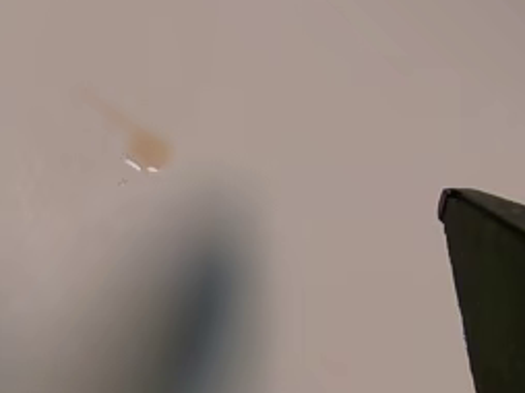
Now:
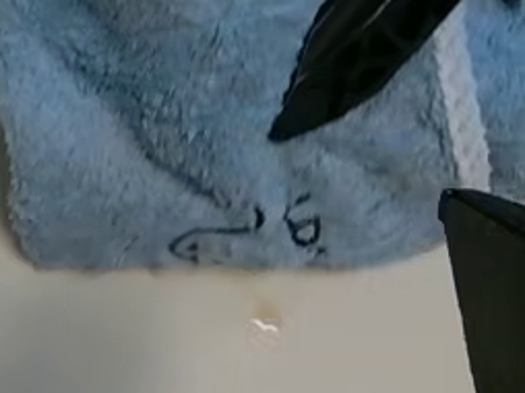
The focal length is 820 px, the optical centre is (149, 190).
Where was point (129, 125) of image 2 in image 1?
moved
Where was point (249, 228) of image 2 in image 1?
moved
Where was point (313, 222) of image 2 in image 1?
moved
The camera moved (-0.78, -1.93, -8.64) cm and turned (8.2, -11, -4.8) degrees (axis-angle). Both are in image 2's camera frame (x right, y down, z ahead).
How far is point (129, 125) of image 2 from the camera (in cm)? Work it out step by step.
In image 1: it moved, so can't triangulate
Estimated depth ≈ 22.4 cm
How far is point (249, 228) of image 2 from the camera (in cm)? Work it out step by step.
In image 1: it moved, so can't triangulate
Estimated depth ≈ 23.2 cm
